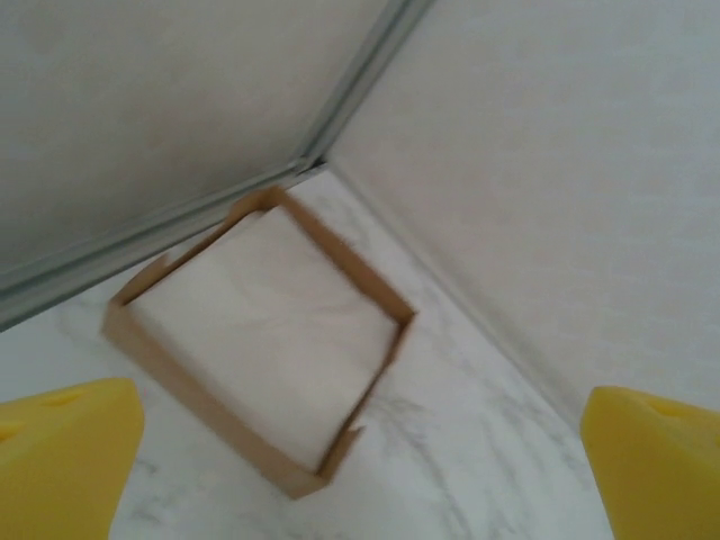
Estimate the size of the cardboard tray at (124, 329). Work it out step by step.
Physical size ≈ 21.3 cm
Edge pixels: (185, 254), (361, 409)
Size in the image = √((361 − 185)² + (409 − 254)²) = 235 px
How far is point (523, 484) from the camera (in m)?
0.49
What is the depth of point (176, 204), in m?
0.47
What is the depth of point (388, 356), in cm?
44.7
